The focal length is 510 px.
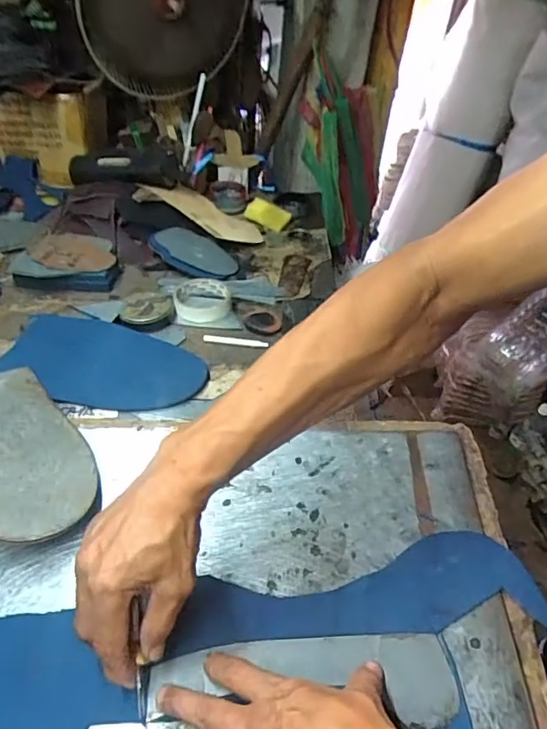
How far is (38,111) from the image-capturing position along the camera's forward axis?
96.3 cm

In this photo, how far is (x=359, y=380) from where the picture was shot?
1.208ft

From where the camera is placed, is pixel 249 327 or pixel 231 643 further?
pixel 249 327

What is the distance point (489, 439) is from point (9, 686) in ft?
5.384

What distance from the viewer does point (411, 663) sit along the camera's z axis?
368 millimetres

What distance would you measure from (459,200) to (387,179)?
450mm

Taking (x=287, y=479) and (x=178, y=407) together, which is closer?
(x=287, y=479)

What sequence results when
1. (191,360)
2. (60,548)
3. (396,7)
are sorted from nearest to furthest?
(60,548), (191,360), (396,7)

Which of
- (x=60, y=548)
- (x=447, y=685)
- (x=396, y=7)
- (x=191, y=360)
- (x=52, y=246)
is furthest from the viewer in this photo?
(x=396, y=7)

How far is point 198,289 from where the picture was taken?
30.48 inches

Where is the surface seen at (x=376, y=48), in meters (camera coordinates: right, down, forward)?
(0.203, -0.623, 1.014)

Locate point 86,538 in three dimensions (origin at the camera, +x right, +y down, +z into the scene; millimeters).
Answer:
(-129, 120, 345)

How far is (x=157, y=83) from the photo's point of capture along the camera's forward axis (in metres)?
1.015

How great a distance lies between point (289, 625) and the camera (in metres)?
0.388

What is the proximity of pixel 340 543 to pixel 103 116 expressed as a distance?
0.964 meters

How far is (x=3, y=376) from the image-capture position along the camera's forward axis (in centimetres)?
59.5

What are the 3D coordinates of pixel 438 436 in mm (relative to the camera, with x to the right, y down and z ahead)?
(168, 74, 515)

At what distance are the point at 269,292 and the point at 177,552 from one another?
552 mm

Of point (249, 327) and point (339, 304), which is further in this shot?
point (249, 327)

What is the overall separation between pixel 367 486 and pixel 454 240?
253 millimetres

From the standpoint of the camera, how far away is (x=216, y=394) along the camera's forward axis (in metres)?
0.613

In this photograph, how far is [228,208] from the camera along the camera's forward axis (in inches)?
40.42

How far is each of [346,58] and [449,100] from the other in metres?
0.835
